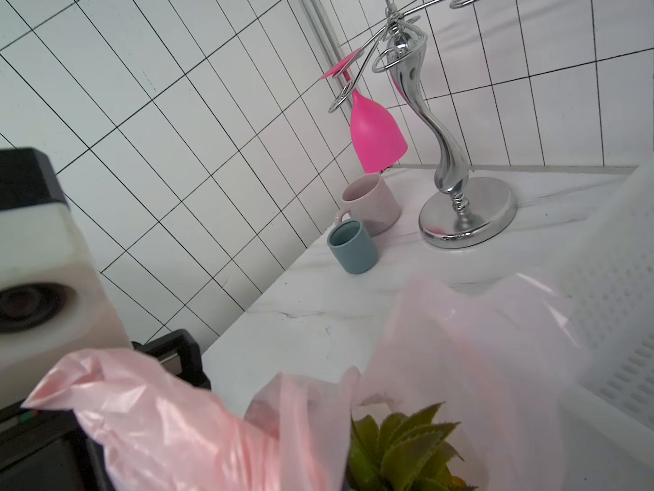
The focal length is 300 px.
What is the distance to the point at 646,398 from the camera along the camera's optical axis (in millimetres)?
267

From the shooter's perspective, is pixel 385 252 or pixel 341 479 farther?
pixel 385 252

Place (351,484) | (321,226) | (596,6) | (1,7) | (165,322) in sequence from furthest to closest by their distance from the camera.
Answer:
(321,226)
(165,322)
(1,7)
(596,6)
(351,484)

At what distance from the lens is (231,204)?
67.5 centimetres

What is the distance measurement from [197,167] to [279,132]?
0.676 feet

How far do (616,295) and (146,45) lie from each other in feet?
2.447

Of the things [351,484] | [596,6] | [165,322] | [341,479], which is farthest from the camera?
[165,322]

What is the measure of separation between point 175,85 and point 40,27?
20.4 centimetres

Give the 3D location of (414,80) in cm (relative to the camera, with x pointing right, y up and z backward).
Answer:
(11.7, 20.9, -42.6)

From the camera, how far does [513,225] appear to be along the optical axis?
0.478 m

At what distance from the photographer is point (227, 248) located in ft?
2.255

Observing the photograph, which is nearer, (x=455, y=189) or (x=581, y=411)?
(x=581, y=411)

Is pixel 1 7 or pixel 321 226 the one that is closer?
pixel 1 7

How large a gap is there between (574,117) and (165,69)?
683mm

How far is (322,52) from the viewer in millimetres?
732

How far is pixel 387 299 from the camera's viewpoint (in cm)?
50.4

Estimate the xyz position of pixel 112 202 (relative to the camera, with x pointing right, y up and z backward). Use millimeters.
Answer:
(-407, 75, -545)

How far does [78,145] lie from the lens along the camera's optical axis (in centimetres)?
50.3

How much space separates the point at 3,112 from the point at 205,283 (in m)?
0.430

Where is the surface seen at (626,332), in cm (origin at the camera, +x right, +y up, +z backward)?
(27.4, -7.5, -30.1)

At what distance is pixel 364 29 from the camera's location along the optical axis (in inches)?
25.13

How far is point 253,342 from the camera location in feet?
1.998

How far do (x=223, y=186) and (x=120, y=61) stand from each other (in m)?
0.270
